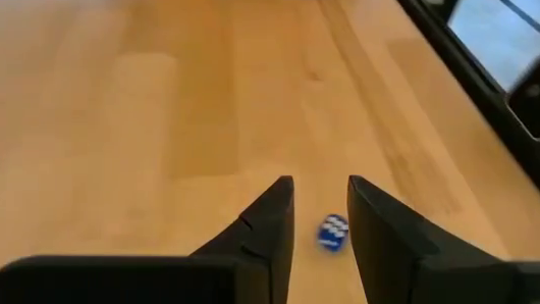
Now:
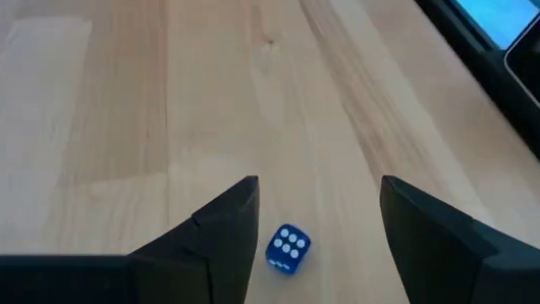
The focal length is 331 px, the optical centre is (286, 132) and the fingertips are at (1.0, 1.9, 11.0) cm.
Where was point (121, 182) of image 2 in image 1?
[208, 179]
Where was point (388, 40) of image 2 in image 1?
[412, 81]
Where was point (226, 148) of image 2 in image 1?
[284, 158]
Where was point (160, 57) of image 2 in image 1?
[230, 88]
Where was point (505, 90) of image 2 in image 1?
[507, 125]
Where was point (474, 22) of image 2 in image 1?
[482, 68]
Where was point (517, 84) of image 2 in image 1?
[515, 120]
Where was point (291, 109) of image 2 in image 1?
[333, 132]
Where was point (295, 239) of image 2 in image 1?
[341, 224]
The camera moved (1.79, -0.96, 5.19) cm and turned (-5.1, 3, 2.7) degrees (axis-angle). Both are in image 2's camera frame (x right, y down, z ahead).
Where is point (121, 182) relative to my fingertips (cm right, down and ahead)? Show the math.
Same point in image 1: (208, 179)
Lens distortion: small
Without the rotation = (208, 179) rotated by (5.1, -3, -2.7) degrees = (192, 154)
Shift in x = 192 − 121 = 71 px
Pixels from centre = 192 − 286 = -94 px
Depth = (focal length × move right − pixels from centre × move ahead) / shift = (331 × 1.79 − (-94) × 5.19) / 71 = (592.49 − (-487.86)) / 71 = 1080.35 / 71 = 15.2 cm
Right of the camera = (x − centre x) × depth / focal length = (121 − 286) × 15.2 / 331 = -7.6 cm
Down from the camera = (y − centre y) × depth / focal length = (182 − 132) × 15.2 / 331 = 2.3 cm
Offset = (right, down, depth) − fingertips = (-7.6, 2.3, 15.2) − (1.0, 1.9, 11.0) = (-8.6, 0.4, 4.2) cm
Between the fingers? no
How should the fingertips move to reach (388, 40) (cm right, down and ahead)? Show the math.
Same point in image 1: (412, 81)
Lens distortion: small
Without the rotation = (412, 81) rotated by (5.1, -3, -2.7) degrees = (391, 46)
Shift in y = 46 − 40 = 6 px, too small to triangulate
Depth by eye ≈ 24.1 cm
Right of the camera = (x − centre x) × depth / focal length = (388 − 286) × 24.1 / 331 = 7.4 cm
Down from the camera = (y − centre y) × depth / focal length = (40 − 132) × 24.1 / 331 = -6.7 cm
Offset = (right, down, depth) − fingertips = (7.4, -6.7, 24.1) − (1.0, 1.9, 11.0) = (6.4, -8.6, 13.1) cm
Between the fingers? no
